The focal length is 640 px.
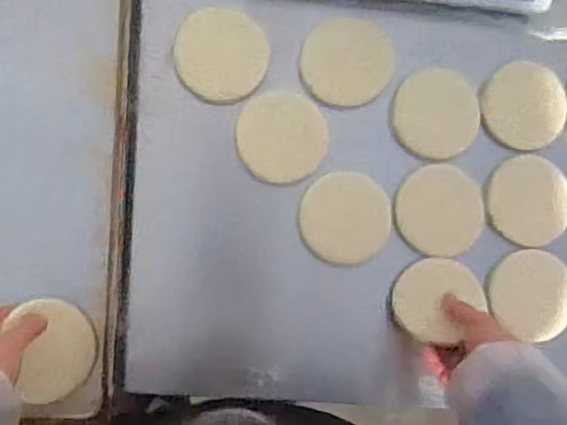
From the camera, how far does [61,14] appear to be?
70.3 centimetres

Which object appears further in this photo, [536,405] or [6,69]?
[6,69]

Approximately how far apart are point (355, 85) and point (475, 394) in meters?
0.349

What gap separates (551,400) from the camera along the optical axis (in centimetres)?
52.6

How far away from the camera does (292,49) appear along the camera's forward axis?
2.360 ft

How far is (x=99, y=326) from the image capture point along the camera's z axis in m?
0.674

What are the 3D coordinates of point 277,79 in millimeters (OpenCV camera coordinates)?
(-7, -148, 718)

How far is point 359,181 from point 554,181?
0.233m

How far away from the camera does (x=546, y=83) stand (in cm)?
74.5

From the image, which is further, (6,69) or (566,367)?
(566,367)

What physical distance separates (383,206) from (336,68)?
0.160 metres

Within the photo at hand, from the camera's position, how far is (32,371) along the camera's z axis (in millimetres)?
648

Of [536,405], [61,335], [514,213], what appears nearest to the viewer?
[536,405]

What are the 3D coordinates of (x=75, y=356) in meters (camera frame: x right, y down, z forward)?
(-0.218, 0.151, 0.662)

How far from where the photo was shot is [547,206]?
2.405ft

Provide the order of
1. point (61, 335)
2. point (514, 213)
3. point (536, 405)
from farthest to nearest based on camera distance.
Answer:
1. point (514, 213)
2. point (61, 335)
3. point (536, 405)

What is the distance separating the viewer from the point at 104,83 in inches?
28.21

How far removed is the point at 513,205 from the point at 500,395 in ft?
0.856

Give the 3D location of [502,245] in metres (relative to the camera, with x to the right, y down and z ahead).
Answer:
(0.248, 0.038, 0.730)

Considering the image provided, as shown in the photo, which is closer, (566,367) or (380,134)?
(380,134)

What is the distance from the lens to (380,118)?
0.721 m

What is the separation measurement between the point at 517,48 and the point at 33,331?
0.608 meters

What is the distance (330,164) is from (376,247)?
0.107 m
